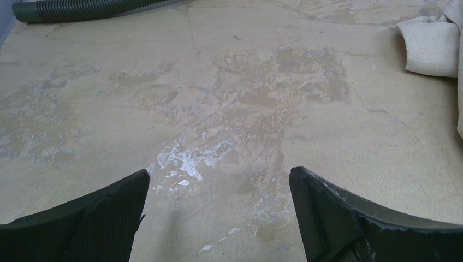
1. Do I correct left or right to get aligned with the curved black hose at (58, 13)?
Left.
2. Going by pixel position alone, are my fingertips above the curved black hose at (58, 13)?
No.
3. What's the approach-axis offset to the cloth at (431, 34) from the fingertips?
6.1 in.
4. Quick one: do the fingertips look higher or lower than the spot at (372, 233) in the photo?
Higher.
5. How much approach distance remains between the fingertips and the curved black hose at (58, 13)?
8.8 in.
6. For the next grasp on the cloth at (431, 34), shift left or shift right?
Right.
